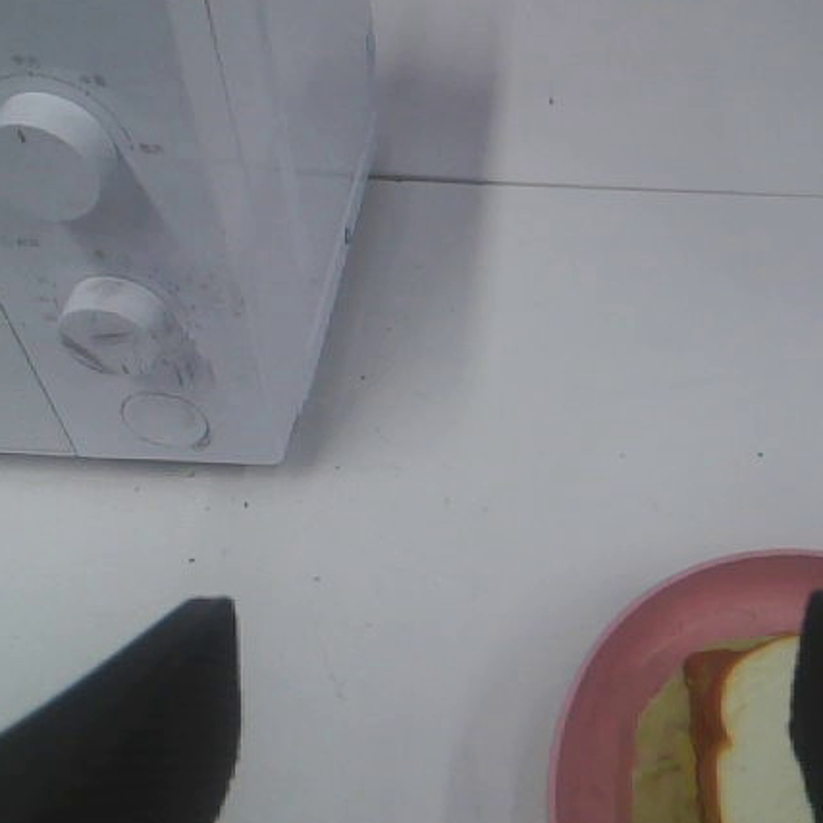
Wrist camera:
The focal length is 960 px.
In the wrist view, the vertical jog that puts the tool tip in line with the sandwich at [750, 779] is 0.148m down.
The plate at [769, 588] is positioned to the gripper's right.
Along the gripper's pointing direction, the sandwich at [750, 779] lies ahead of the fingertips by 0.145m.
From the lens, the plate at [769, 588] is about 0.394m away.
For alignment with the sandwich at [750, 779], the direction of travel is right.
